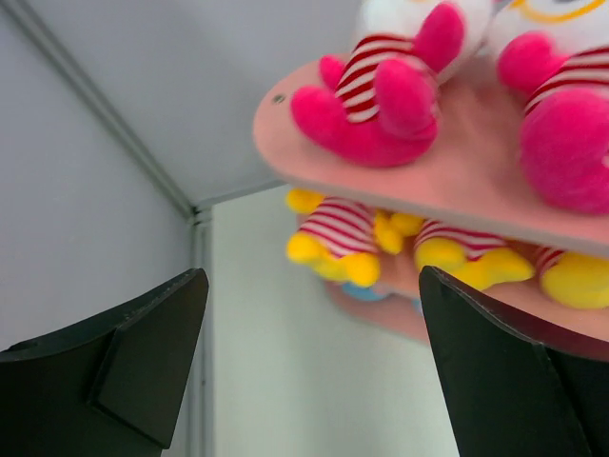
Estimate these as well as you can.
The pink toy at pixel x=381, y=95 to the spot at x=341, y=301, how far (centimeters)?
That's roughly 42.3cm.
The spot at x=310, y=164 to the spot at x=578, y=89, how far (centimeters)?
That's roughly 18.2cm.
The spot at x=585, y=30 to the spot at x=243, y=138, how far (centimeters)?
That's roughly 58.6cm.
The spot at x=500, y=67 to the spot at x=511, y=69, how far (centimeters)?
That's roughly 0.8cm.
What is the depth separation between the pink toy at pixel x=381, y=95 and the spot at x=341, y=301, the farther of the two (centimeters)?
37.6cm more distance.
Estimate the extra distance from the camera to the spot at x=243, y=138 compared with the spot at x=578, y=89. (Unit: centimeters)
The spot at x=243, y=138 is 52.6cm farther back.
